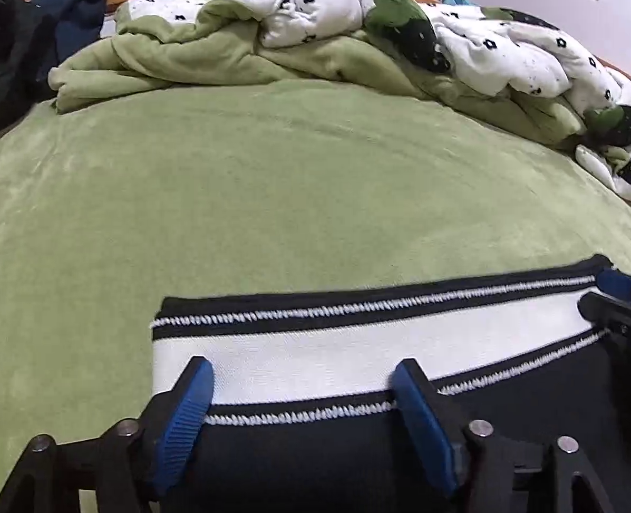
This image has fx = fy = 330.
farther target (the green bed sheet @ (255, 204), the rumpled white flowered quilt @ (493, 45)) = The rumpled white flowered quilt
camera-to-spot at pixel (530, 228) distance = 11.3 in
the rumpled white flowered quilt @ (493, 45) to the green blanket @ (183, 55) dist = 21.2 in
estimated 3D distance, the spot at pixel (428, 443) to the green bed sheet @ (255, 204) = 8.3 in
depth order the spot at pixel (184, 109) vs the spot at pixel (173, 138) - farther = The spot at pixel (184, 109)
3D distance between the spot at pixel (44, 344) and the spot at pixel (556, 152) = 34.5 in
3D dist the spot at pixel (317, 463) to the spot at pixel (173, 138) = 13.8 in
